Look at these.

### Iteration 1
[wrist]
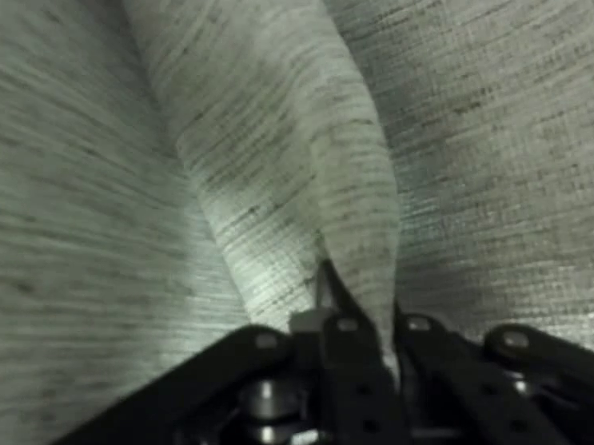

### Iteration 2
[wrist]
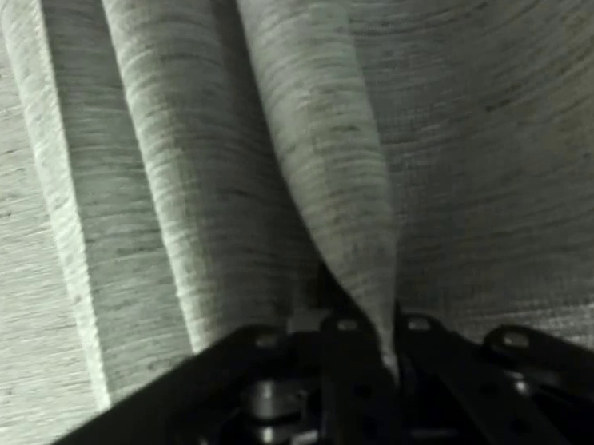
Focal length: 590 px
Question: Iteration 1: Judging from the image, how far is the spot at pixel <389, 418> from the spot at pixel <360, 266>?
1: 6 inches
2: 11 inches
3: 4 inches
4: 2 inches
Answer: 4

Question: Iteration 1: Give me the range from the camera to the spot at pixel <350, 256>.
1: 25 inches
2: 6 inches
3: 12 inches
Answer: 2

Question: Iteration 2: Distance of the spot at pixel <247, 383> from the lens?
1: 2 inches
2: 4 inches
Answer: 2

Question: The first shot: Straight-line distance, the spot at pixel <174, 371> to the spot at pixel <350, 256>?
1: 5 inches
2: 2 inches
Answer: 2

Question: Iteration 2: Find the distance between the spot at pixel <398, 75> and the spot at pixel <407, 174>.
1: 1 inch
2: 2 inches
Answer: 1

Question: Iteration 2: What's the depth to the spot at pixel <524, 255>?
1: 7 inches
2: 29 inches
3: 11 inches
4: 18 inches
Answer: 1

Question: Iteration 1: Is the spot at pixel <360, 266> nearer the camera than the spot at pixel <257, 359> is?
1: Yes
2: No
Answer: 2

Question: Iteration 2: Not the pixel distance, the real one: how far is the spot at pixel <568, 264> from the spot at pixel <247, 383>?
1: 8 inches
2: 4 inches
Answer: 2

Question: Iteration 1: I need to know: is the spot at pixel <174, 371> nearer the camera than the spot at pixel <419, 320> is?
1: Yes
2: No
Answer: 1

